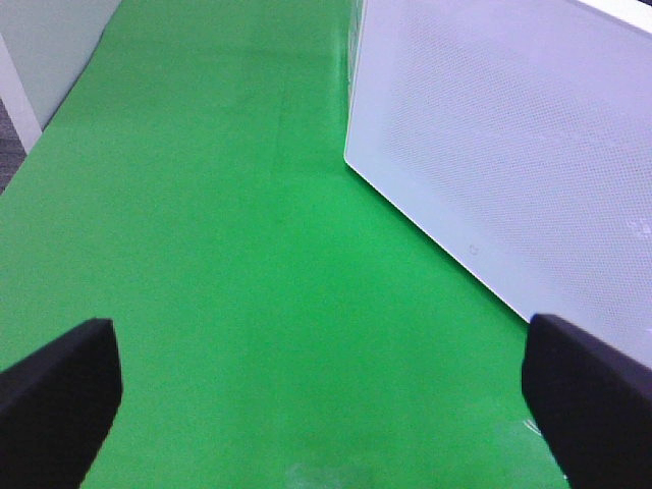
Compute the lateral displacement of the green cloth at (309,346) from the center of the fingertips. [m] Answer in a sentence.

The side offset from the fingertips to the green cloth at (309,346) works out to 0.009 metres to the left.

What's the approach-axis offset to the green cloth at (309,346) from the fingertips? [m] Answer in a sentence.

Looking down the gripper's axis, the fingertips are behind the green cloth at (309,346) by 0.242 metres.

